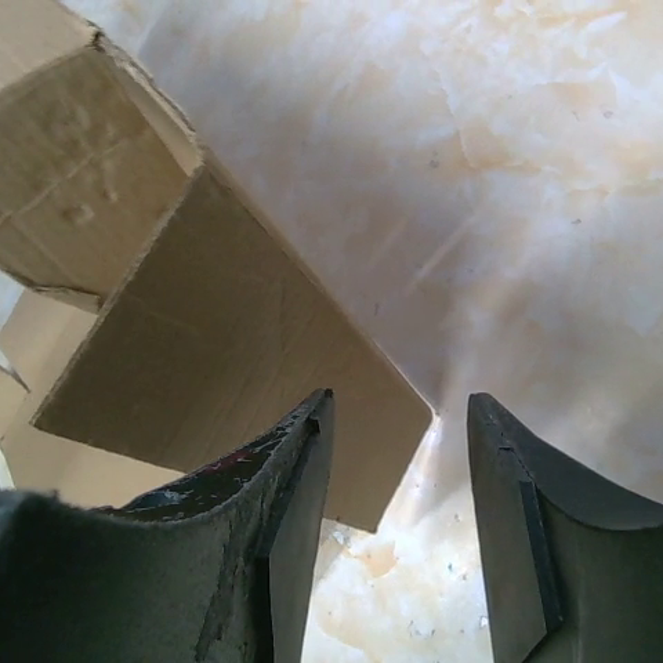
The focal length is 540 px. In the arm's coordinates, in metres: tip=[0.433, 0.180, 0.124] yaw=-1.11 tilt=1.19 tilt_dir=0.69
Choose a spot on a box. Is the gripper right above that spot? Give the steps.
Box: at (100, 203)
Spot straight below the gripper: (515, 436)
Gap right in the picture ≈ -0.068 m
Gap up in the picture ≈ 0.056 m
Picture right, in the arm's axes = (cos(yaw), sin(yaw)) = (cos(-1.11), sin(-1.11)) = (0.445, -0.896)
Picture up, in the arm's axes = (-sin(yaw), cos(yaw)) = (0.896, 0.445)
Move = gap right × picture right + gap up × picture up = -0.068 × (0.445, -0.896) + 0.056 × (0.896, 0.445) = (0.020, 0.086) m
Goal = tip + move = (0.433, 0.180) + (0.020, 0.086) = (0.453, 0.266) m
Distance to move = √(0.020² + 0.086²) = 0.088 m
Lined up (within 0.02 m)? 0.088 ≥ 0.02, so no
